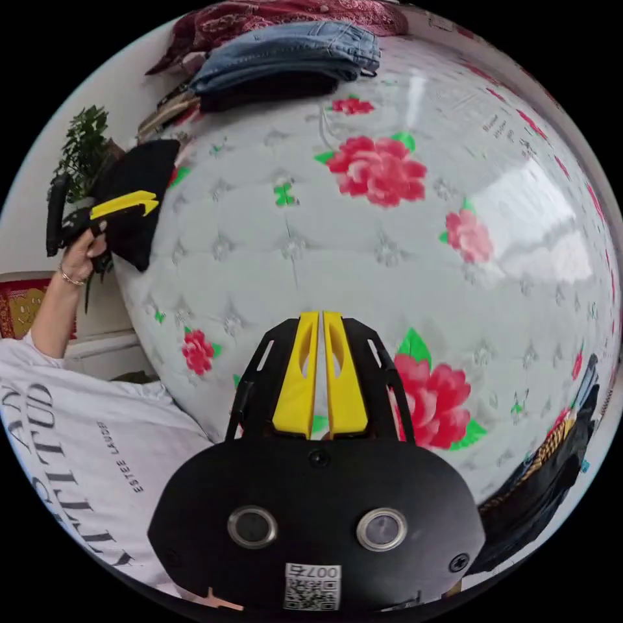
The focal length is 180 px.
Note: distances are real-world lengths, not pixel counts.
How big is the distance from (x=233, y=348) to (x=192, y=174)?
1.352 feet

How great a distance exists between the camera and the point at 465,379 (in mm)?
194

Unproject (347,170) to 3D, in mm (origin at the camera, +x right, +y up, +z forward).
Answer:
(53, 225, 219)

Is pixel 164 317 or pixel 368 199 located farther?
pixel 164 317

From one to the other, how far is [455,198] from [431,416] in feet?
1.066

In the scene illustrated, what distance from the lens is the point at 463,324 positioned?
0.195 meters

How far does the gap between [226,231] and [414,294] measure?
303 mm

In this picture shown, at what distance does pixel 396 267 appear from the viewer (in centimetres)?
21.3

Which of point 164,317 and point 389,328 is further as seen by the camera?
point 164,317

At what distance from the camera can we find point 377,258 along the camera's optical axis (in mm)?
217

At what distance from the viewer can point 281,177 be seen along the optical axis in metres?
0.241

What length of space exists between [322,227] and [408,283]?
0.136m

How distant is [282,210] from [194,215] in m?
0.199

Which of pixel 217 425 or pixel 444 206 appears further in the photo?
pixel 217 425

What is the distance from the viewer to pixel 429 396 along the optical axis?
20.8cm

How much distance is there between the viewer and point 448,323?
0.200 meters

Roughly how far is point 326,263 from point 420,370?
0.189 meters

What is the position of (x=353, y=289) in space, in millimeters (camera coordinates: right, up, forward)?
(52, 38, 226)

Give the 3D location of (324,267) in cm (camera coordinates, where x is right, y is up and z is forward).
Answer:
(1.7, 6.7, 23.3)

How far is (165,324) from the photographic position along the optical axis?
0.977ft

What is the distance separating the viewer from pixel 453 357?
0.198 m
